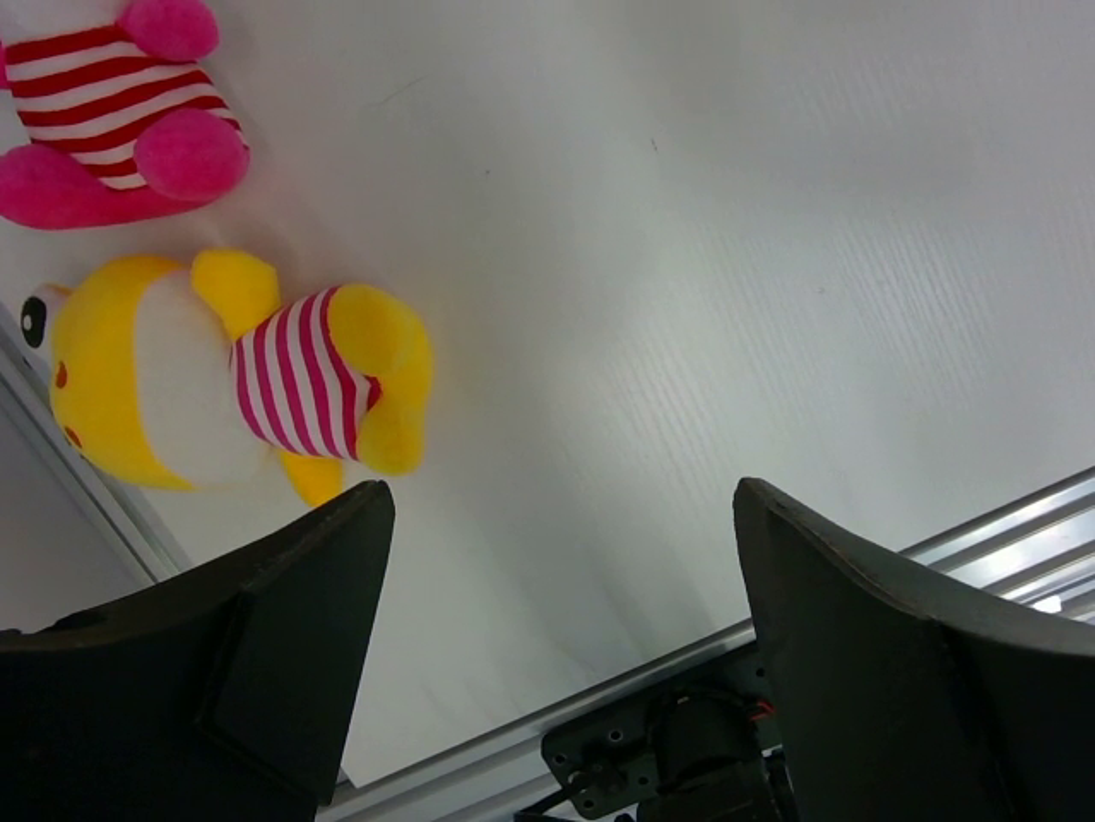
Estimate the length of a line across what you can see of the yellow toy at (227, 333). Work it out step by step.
True size ≈ 11.1 cm
Edge pixels: (211, 482), (237, 253)
Size in pixels = √((237 - 211)² + (482 - 253)²) = 230 px
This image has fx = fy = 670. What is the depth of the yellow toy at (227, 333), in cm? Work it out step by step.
Distance = focal length · true size / size in pixels = 670 · 11.1 / 230 = 32.3 cm
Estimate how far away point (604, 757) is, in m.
0.43
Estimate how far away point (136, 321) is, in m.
0.28
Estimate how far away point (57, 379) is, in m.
0.29
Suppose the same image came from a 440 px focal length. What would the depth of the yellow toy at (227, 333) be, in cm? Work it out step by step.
Distance = focal length · true size / size in pixels = 440 · 11.1 / 230 = 21.2 cm
